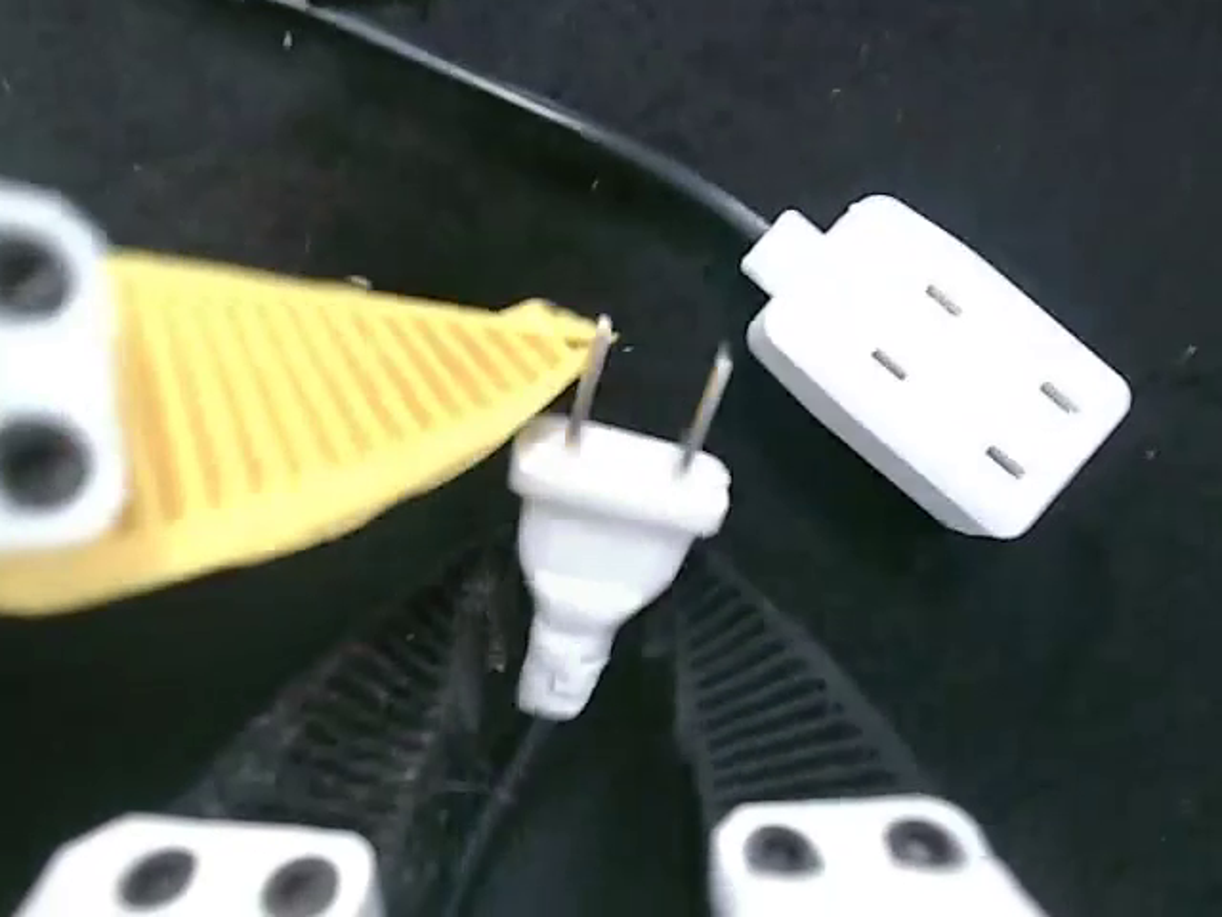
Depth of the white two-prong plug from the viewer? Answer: 103 millimetres
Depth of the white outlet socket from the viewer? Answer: 126 millimetres
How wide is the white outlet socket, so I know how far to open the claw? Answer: 32 millimetres
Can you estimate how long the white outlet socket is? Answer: 57 millimetres
